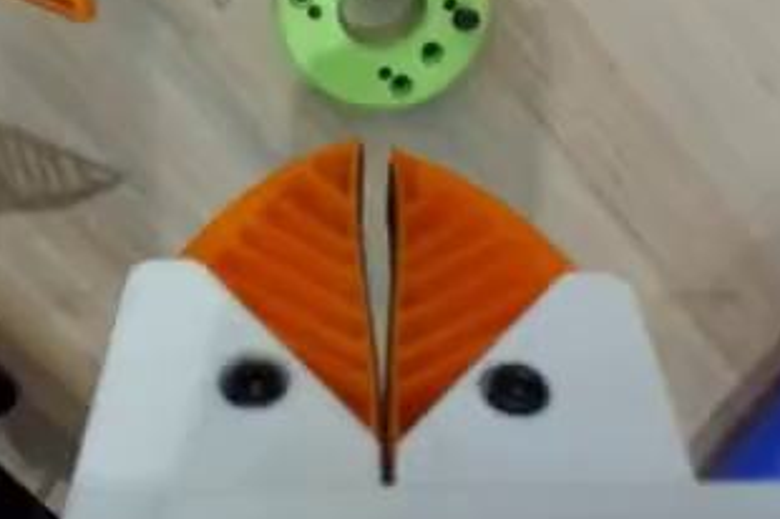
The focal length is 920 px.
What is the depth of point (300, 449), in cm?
11.1
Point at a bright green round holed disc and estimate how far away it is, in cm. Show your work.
Position in the image: (383, 74)
Edge pixels: (278, 2), (486, 2)
Size in pixels = 486 − 278 = 208 px
Physical size ≈ 8.7 cm
Depth = focal length × physical size / size in pixels = 920 × 8.7 / 208 = 38.5 cm
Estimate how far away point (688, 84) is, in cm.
41.4
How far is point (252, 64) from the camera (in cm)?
40.7
